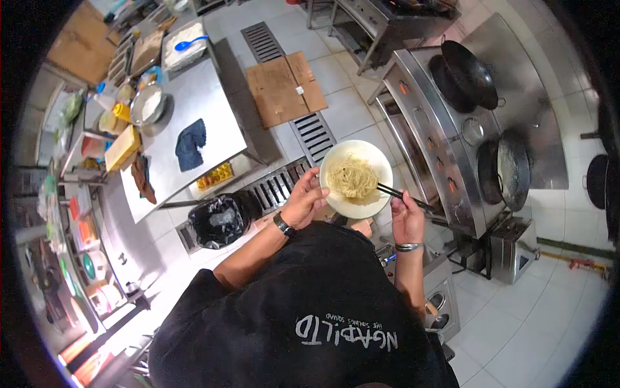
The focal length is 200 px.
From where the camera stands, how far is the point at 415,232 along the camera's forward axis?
0.39 metres

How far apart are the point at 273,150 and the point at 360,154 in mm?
1085

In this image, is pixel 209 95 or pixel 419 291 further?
pixel 209 95

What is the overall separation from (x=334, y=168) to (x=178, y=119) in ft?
2.31

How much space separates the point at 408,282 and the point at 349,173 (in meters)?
0.28

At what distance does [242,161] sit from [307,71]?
0.91 m

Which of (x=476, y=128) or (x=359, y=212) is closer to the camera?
(x=359, y=212)

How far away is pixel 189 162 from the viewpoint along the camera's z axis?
651 mm

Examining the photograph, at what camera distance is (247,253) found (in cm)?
40.3

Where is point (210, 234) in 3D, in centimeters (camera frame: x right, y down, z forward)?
(-67.3, 24.7, 109.9)

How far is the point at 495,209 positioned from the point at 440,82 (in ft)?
2.71

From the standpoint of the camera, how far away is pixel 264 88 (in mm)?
1382

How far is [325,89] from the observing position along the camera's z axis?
1.43 m

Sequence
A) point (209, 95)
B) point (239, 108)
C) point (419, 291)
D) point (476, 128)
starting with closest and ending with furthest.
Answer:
1. point (419, 291)
2. point (209, 95)
3. point (476, 128)
4. point (239, 108)

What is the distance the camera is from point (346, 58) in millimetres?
1425

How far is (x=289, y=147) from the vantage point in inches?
56.84

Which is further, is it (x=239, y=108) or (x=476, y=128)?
(x=239, y=108)

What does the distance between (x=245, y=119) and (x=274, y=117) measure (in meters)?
0.23

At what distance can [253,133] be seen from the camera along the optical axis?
55.71 inches

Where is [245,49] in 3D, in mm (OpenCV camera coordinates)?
(-622, -1252, 1285)

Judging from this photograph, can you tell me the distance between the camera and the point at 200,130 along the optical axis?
65.4 cm

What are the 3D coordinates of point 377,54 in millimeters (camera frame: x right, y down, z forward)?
(436, -1028, 1135)

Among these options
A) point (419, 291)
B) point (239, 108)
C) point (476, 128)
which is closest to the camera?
point (419, 291)
